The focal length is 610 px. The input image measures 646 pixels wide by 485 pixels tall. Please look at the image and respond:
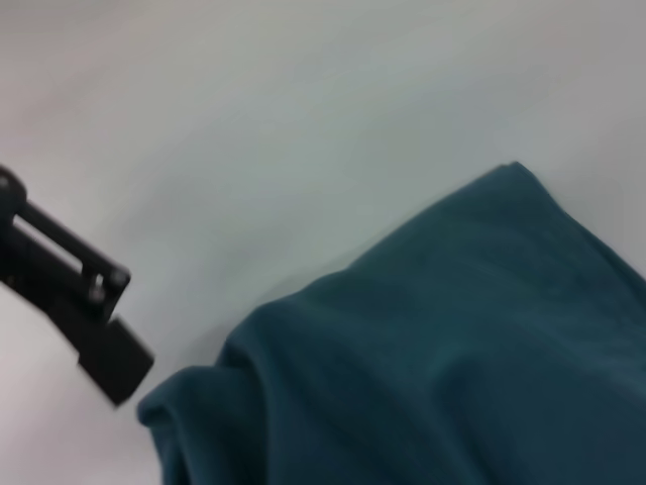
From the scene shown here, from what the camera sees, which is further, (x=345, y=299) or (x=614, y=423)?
(x=345, y=299)

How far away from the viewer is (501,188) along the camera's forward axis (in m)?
0.321

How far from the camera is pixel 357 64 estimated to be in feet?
1.342

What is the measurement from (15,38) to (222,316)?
1.155 ft

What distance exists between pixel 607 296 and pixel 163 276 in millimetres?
227

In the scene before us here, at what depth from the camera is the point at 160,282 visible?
13.29 inches

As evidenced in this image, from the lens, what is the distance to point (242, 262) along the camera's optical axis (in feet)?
1.095

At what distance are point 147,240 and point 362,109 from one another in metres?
0.153

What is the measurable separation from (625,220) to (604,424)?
105 millimetres

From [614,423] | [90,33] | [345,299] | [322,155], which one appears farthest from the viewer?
[90,33]

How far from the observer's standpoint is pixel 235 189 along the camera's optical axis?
36.6 centimetres

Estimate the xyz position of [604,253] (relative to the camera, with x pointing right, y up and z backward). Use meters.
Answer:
(0.130, -0.004, -0.292)

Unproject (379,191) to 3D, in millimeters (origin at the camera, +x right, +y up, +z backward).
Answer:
(28, 29, -341)

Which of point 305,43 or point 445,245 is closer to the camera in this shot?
point 445,245

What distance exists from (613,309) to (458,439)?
0.094m

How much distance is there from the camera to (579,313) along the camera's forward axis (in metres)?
0.279

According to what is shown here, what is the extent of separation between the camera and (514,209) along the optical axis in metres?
0.313

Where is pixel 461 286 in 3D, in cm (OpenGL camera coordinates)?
(6.4, -2.1, -29.6)

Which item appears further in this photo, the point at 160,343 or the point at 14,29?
the point at 14,29

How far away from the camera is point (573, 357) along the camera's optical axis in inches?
10.38

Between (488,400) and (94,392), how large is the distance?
196 millimetres

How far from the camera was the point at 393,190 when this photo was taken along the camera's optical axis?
339 mm

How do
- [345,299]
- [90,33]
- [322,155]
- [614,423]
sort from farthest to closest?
1. [90,33]
2. [322,155]
3. [345,299]
4. [614,423]
